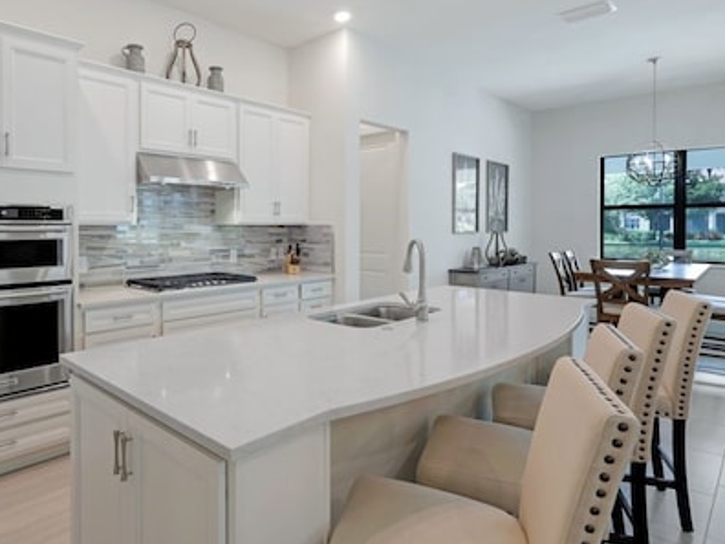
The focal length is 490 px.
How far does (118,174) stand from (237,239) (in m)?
1.39

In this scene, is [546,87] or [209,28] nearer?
[209,28]

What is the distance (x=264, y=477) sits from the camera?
3.52ft

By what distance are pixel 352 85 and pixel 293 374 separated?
11.2 ft

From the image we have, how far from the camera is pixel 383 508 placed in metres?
1.31

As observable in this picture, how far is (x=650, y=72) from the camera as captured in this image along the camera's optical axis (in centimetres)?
593

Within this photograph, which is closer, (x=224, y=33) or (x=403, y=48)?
(x=224, y=33)

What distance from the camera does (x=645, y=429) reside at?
207 cm

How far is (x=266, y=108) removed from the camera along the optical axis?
13.2 feet

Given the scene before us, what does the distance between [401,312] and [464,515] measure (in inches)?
55.8

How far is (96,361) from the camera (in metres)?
1.49

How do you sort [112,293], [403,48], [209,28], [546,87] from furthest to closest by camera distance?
1. [546,87]
2. [403,48]
3. [209,28]
4. [112,293]

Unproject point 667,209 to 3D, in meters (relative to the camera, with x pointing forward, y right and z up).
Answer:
(6.97, 3.78, 0.83)

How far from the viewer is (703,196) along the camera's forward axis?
22.2 ft

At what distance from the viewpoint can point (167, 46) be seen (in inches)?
140

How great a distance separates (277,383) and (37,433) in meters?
1.98

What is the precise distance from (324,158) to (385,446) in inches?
123

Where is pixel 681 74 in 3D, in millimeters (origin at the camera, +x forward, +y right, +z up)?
(6077, 3517, 2259)

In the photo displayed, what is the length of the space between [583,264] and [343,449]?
6764 mm

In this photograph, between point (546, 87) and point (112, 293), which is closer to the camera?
point (112, 293)

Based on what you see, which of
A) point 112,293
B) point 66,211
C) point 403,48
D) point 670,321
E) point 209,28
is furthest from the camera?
point 403,48

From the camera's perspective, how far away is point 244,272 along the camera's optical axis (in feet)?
14.3

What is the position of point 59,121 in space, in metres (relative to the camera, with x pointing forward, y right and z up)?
(2.51, -1.73, 0.85)
